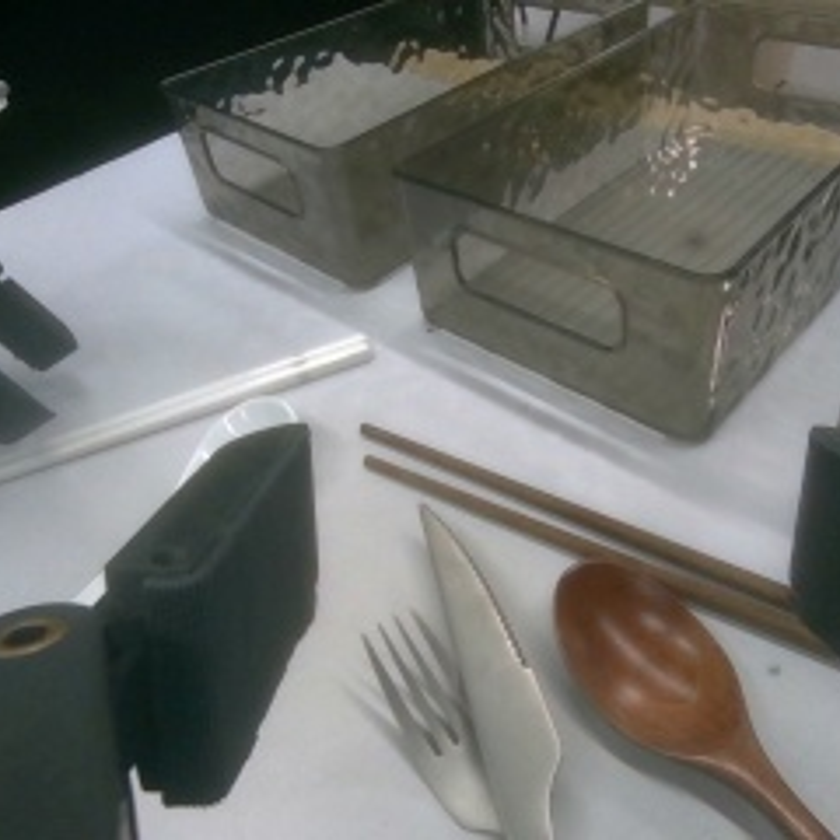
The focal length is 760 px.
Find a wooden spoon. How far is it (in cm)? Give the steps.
Pixel: (663, 673)
Edges: (643, 747), (736, 673)
Size in pixels = sqrt((736 - 643)**2 + (747 - 673)**2) = 119 px
Real size ~ 3.3 cm
Depth = focal length * real size / size in pixels = 760 * 3.3 / 119 = 21.1 cm
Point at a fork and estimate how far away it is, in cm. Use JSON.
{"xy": [421, 698], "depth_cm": 22.6}
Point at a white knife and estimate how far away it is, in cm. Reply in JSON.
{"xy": [498, 684], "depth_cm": 21.3}
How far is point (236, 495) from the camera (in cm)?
7.9
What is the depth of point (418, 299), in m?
0.380
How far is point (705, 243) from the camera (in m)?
0.387
